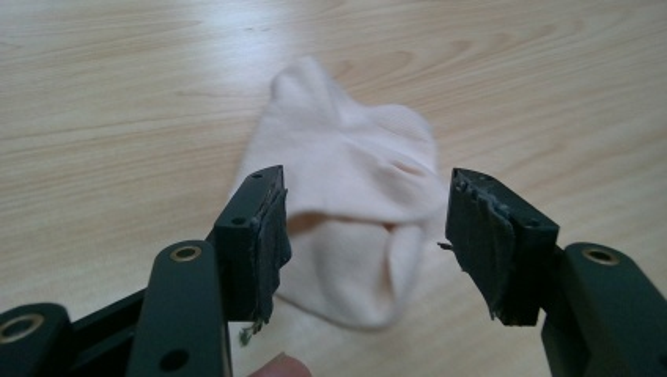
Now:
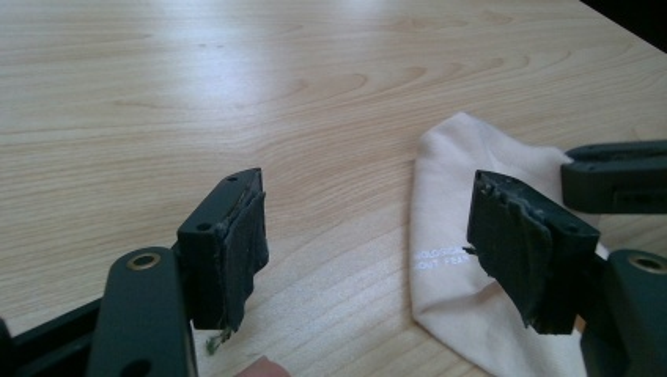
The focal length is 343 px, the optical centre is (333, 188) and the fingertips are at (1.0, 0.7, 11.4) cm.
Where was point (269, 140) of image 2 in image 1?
[317, 125]
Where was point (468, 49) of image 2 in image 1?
[515, 16]
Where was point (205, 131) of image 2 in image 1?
[259, 118]
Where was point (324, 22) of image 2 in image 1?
out of view
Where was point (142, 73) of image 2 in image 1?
[198, 61]
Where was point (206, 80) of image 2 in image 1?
[256, 66]
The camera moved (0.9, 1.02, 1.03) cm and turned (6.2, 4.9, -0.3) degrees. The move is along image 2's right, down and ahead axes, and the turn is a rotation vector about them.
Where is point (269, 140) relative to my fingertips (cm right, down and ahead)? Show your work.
Same point in image 1: (317, 125)
Lens distortion: small
With the camera's turn undone = (317, 125) rotated by (-6.2, -4.9, 0.3) degrees = (288, 162)
Shift in y = 162 - 140 = 22 px
Pixels from centre = 162 - 188 = -26 px
Depth = (focal length × move down - pixels from centre × move ahead) / shift = (343 × 1.02 - (-26) × 1.03) / 22 = (349.86 - (-26.78)) / 22 = 376.64 / 22 = 17.1 cm
Right of the camera = (x - centre x) × depth / focal length = (269 - 333) × 17.1 / 343 = -3.2 cm
Down from the camera = (y - centre y) × depth / focal length = (140 - 188) × 17.1 / 343 = -2.4 cm
Offset = (right, down, depth) - fingertips = (-3.2, -2.4, 17.1) - (1.0, 0.7, 11.4) = (-4.2, -3.1, 5.7) cm
If I closed now, would that point be between the fingertips? no
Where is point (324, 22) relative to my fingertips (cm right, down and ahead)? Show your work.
Same point in image 1: out of view, so can't triangulate
Estimated depth ≈ 25.1 cm
Right of the camera ≈ -0.7 cm
Down from the camera ≈ -12.3 cm
Offset = (right, down, depth) - fingertips = (-0.7, -12.3, 25.1) - (1.0, 0.7, 11.4) = (-1.7, -13.0, 13.7) cm
If I closed now, would that point be between the fingertips? no
